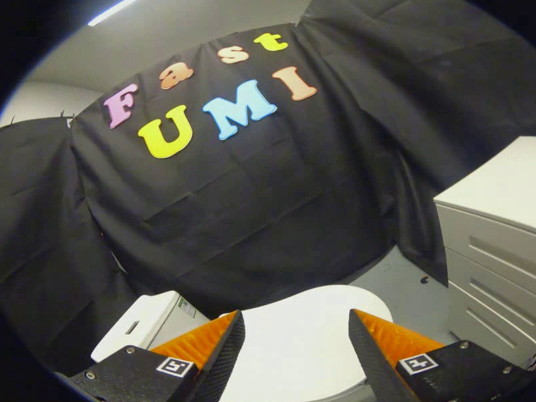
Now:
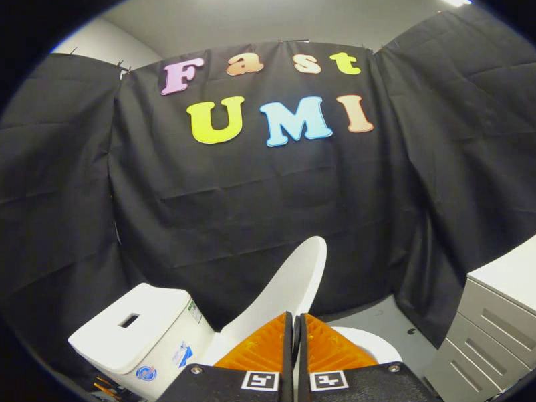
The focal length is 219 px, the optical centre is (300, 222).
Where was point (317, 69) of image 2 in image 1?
[245, 55]
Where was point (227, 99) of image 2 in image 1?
[170, 111]
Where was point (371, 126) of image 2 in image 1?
[314, 89]
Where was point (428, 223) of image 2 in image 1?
[403, 166]
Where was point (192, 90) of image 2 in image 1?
[137, 115]
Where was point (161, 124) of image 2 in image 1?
[120, 155]
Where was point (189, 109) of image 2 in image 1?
[140, 132]
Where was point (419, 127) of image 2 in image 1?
[357, 76]
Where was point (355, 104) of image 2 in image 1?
[291, 74]
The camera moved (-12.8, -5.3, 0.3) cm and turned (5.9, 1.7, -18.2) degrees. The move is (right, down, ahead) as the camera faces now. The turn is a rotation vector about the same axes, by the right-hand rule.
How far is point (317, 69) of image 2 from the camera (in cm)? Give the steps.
Same point in image 1: (245, 55)
Lens distortion: too large to triangulate
Estimated depth ≈ 109.3 cm
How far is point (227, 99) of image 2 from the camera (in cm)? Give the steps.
Same point in image 1: (170, 111)
Lens distortion: too large to triangulate
Estimated depth ≈ 104.2 cm
